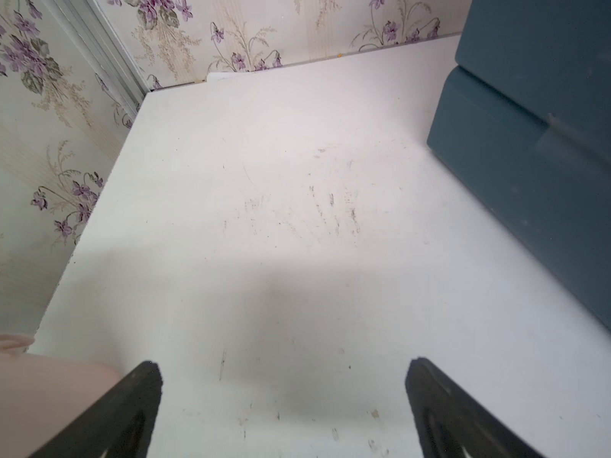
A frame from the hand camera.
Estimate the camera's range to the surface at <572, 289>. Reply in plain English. Somewhere near 0.176 m.
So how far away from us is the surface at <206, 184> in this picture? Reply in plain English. Its depth is about 0.288 m.
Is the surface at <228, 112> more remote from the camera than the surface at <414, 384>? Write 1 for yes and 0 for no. 1
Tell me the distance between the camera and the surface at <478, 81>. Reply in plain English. Somewhere near 0.192 m.
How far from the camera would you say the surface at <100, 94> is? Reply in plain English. Close to 0.368 m.
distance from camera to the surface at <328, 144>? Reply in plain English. The camera is 0.289 m from the surface at <328, 144>.
